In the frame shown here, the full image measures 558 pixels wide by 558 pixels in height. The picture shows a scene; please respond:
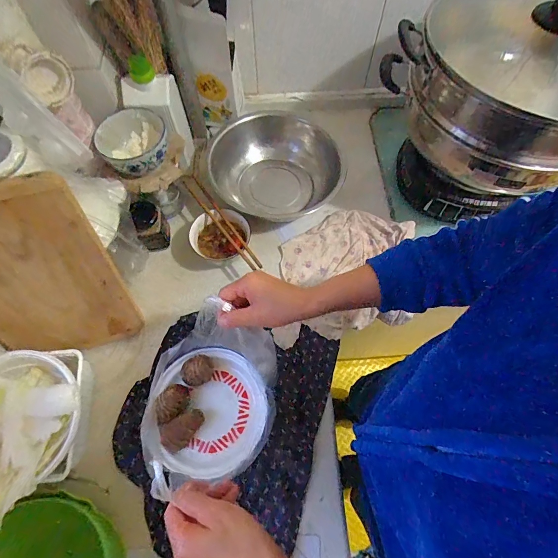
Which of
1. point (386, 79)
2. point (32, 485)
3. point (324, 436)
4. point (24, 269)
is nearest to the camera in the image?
point (32, 485)

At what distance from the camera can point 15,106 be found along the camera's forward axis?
40.5cm

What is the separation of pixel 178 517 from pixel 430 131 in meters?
0.615

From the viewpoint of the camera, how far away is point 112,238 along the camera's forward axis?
51.7 centimetres

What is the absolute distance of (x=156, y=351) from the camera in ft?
1.956

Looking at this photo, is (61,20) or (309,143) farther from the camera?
(309,143)

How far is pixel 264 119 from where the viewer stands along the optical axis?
721 mm

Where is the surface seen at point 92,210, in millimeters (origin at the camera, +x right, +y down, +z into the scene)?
(-274, -100, 497)

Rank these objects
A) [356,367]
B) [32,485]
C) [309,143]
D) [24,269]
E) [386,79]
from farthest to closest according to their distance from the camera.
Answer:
[356,367]
[309,143]
[386,79]
[24,269]
[32,485]

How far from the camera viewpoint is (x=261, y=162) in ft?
2.466

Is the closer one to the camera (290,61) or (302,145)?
(302,145)

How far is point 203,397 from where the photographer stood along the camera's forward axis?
1.534 ft

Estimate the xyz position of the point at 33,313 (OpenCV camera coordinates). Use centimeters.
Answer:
(-35.8, 5.0, 49.4)

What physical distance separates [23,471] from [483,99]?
0.730 m

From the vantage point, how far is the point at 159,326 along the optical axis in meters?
0.609

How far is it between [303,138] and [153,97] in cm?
31.1

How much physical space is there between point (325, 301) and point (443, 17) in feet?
1.960

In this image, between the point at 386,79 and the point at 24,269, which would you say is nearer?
the point at 24,269

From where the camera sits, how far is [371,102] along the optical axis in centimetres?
81.7

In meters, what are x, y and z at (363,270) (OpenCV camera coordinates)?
(0.097, -0.010, 0.390)

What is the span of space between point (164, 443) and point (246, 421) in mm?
106

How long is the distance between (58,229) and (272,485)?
0.459m

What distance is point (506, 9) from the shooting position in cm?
59.2
